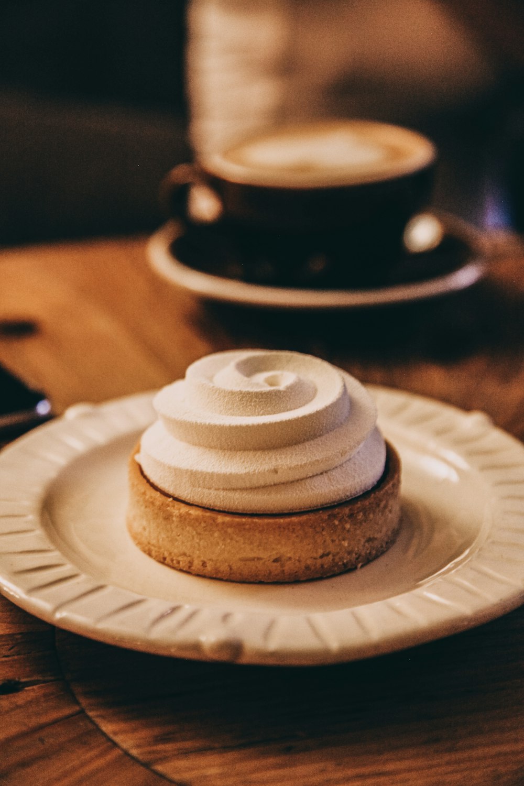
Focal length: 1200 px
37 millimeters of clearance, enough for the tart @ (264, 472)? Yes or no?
No
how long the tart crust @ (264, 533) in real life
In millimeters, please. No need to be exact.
80
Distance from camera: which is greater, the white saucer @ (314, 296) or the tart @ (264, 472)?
white saucer
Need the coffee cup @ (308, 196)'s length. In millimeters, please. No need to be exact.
124
